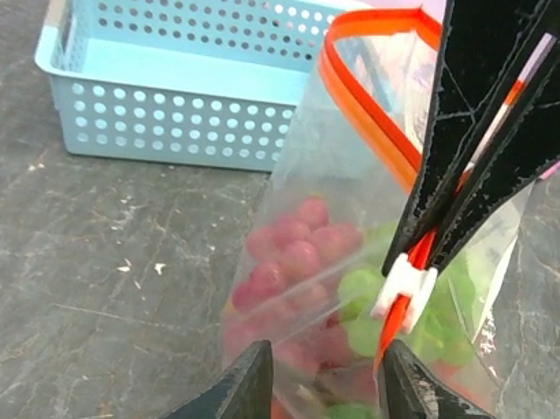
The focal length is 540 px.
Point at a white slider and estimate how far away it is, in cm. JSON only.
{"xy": [405, 281], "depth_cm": 13.9}
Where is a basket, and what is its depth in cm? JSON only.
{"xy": [171, 69], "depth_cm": 56.7}
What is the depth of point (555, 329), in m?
0.475
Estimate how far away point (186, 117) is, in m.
0.435
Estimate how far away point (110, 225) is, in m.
0.415
